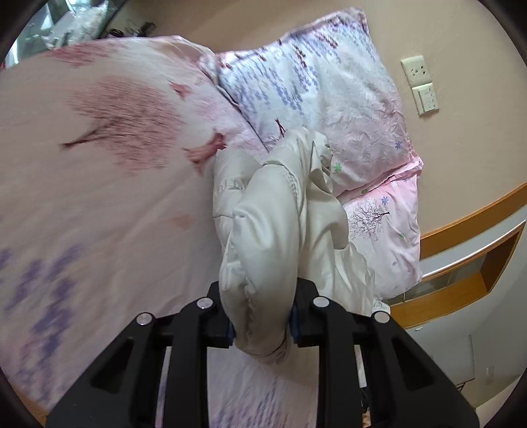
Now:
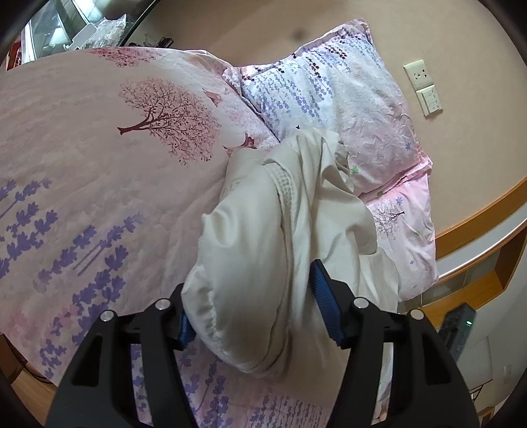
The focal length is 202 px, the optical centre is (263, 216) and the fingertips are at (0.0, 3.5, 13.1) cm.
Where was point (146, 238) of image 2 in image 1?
[88, 268]
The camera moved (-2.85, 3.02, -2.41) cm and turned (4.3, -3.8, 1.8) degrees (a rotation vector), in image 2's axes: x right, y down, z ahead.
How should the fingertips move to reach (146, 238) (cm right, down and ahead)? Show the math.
Same point in image 1: (88, 268)
Lens distortion: too large to triangulate
Estimated depth ≈ 12.2 cm
Right of the camera ≈ -8.1 cm
Down from the camera ≈ 1.5 cm
Offset = (right, down, depth) − fingertips = (-8.1, 1.5, 12.2) − (0.0, 3.5, 13.1) = (-8.1, -2.0, -0.9) cm
Between the fingers? no
